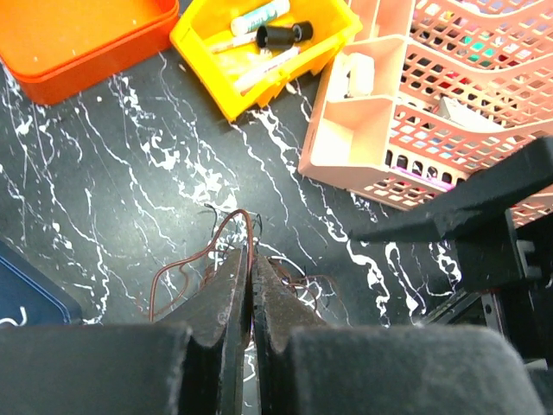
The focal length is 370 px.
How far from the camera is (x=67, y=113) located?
15.30 inches

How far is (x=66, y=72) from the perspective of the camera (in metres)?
0.35

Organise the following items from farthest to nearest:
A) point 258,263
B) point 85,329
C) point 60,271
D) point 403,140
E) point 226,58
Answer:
point 403,140 → point 226,58 → point 60,271 → point 258,263 → point 85,329

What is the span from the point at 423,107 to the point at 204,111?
304 millimetres

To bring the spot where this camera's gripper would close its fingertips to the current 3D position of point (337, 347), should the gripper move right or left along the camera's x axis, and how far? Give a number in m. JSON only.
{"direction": "right", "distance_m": 0.017}

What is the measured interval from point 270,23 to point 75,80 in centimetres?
24.8

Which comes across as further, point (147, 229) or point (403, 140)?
point (403, 140)

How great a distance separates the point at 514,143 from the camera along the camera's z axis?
43.7 cm

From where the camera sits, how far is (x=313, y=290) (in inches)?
17.30

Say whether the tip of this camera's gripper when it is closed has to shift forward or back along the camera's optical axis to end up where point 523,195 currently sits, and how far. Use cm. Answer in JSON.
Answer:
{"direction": "forward", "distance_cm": 5.4}

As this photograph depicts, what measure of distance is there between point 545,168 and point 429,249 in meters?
0.33

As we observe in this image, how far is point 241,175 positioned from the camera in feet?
1.43

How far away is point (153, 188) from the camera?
0.40 meters

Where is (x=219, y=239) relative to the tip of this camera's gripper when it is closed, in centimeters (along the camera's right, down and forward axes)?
(-5.3, 1.7, 26.7)

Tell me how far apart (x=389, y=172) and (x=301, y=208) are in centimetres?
11.0

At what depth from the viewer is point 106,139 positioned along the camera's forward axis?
0.40 meters

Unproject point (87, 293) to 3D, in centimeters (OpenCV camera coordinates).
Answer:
(-19.1, 8.7, 36.5)

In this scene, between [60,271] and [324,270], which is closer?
[60,271]

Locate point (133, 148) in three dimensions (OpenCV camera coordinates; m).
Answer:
(-0.158, -0.065, 0.404)

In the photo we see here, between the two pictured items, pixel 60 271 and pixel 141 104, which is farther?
pixel 141 104

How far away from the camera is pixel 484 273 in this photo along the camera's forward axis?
24.0 cm

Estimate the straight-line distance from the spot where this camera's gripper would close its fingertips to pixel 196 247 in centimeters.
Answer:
27.0

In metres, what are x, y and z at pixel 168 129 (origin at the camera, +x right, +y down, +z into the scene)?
(-0.124, -0.089, 0.420)

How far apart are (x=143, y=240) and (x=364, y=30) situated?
1.203ft

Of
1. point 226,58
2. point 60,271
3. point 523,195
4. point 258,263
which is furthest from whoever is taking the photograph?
point 226,58

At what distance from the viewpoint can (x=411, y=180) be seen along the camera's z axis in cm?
40.5

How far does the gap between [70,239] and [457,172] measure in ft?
1.62
